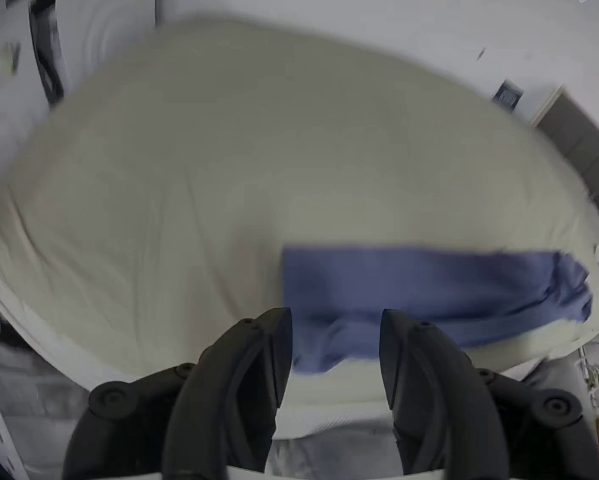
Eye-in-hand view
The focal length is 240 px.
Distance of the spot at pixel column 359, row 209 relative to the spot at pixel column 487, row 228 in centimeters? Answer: approx 26.7 centimetres
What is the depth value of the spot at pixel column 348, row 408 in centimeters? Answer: Roughly 21.7 centimetres.
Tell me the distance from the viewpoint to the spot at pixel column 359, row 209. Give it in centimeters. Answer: I'd estimate 33.4 centimetres.
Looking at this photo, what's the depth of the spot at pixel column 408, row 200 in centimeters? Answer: I'd estimate 35.6 centimetres.
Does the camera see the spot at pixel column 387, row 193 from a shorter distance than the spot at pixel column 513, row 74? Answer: yes
